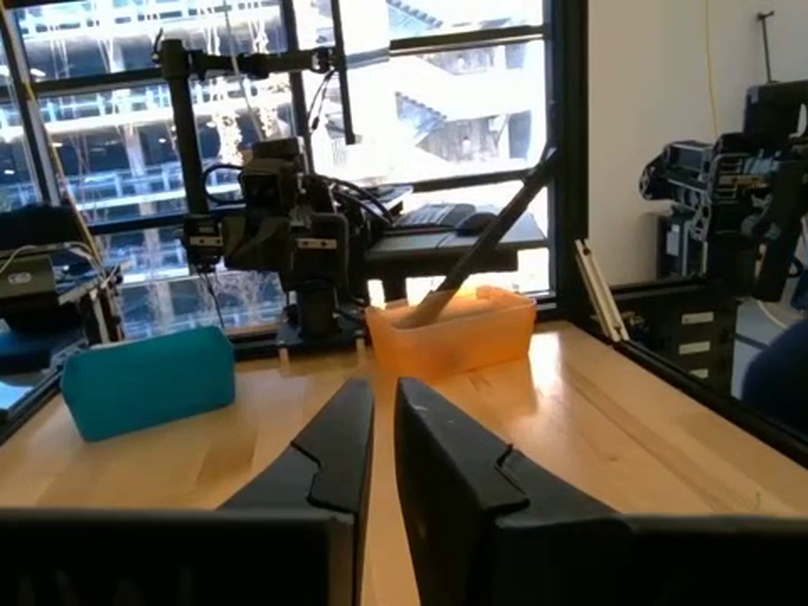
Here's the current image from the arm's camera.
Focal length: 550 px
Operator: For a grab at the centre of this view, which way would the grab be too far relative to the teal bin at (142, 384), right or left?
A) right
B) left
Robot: A) right
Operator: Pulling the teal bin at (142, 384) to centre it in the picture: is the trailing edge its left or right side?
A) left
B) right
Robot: A) left
